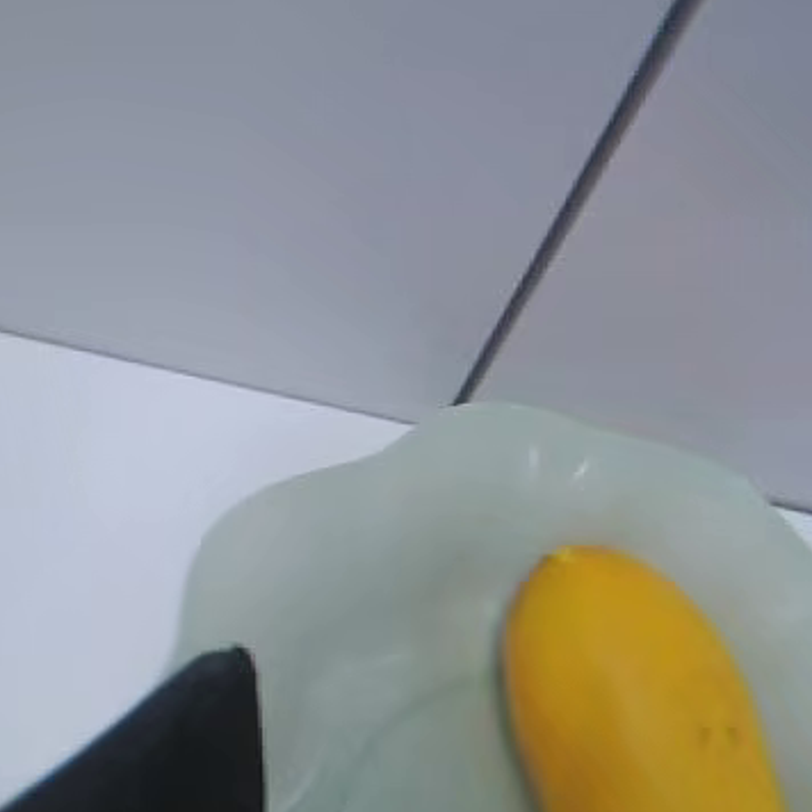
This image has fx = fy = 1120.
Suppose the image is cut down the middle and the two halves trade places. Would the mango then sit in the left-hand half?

yes

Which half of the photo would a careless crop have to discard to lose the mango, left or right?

right

